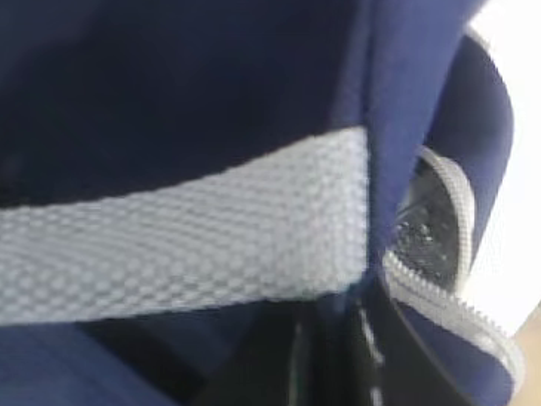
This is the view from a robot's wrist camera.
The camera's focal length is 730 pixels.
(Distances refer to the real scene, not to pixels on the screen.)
* **Distance (the spot at pixel <246, 271>, the spot at pixel <509, 193>):** 0.330 meters
* **the spot at pixel <395, 393> distance from viewpoint:** 0.082 meters
* **viewer distance to the spot at pixel <446, 380>:** 0.085 meters
* **measured depth of the spot at pixel <354, 354>:** 0.092 meters
* **the spot at pixel <509, 193> or the spot at pixel <312, 254> in front:** The spot at pixel <312, 254>
